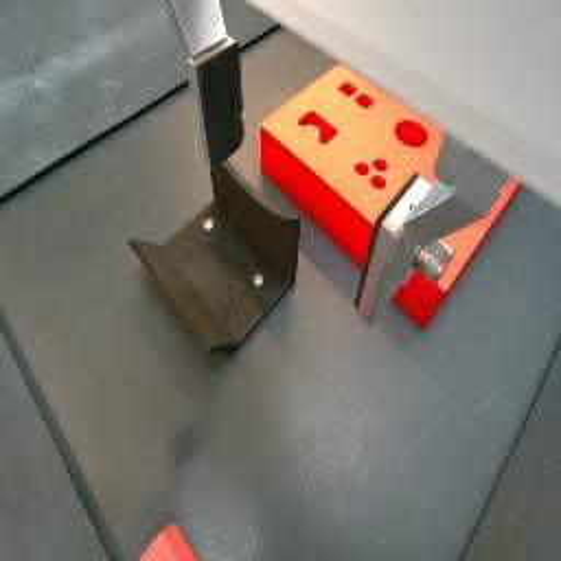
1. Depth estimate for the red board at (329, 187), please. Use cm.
33.5
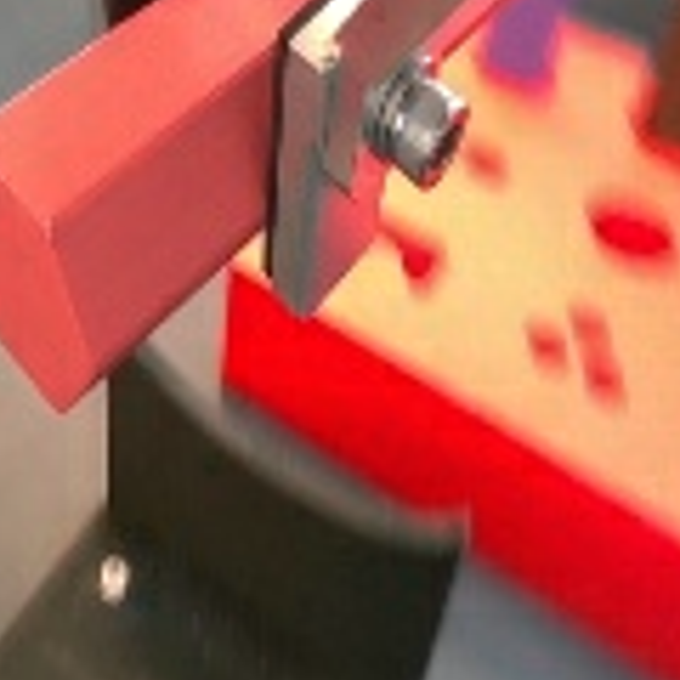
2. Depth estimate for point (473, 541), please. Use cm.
33.1
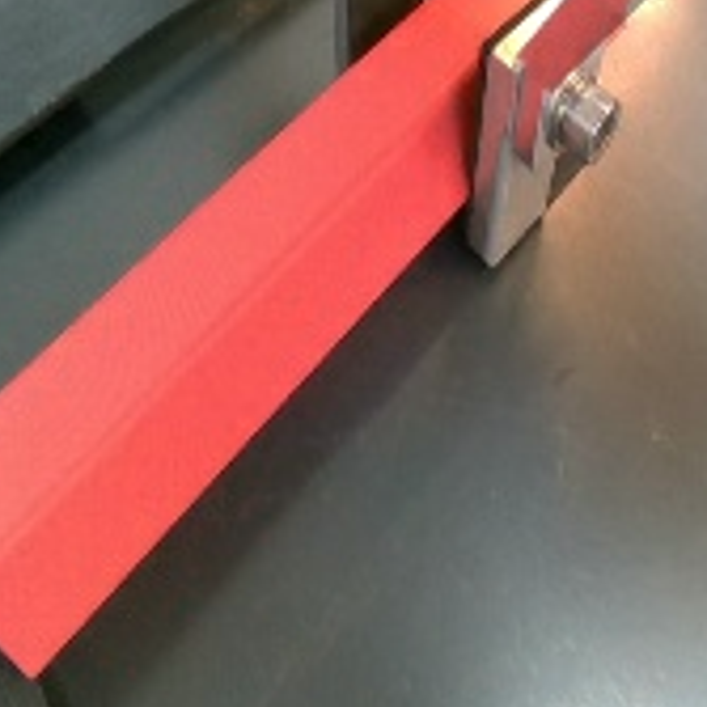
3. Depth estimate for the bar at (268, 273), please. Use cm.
11.2
